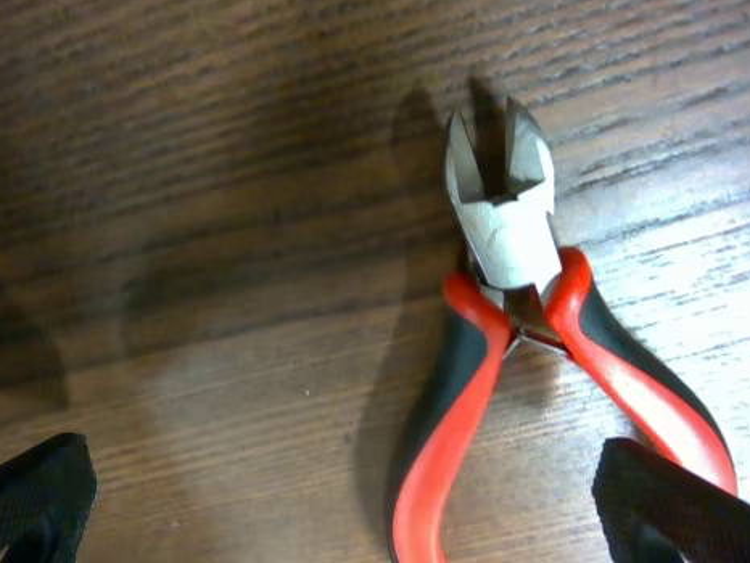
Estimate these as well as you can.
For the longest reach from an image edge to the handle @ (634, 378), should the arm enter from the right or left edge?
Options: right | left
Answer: left
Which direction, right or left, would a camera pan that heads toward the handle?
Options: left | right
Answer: right
